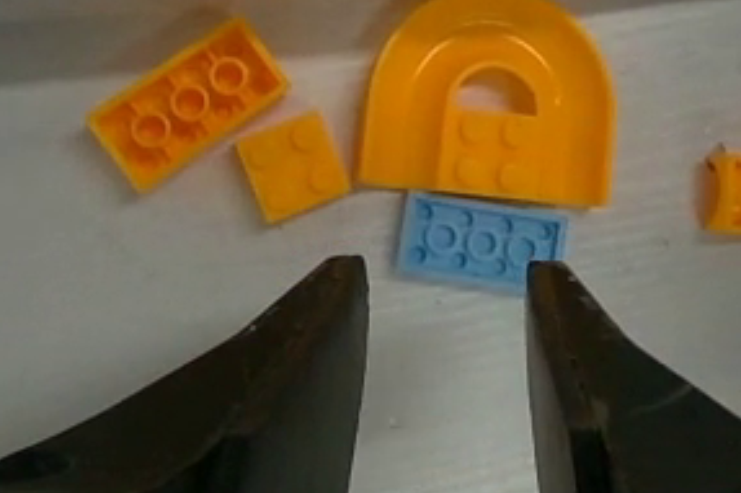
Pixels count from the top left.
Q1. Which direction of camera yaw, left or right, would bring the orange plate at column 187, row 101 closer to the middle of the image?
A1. left

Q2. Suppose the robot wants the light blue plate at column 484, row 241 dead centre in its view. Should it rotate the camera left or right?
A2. right

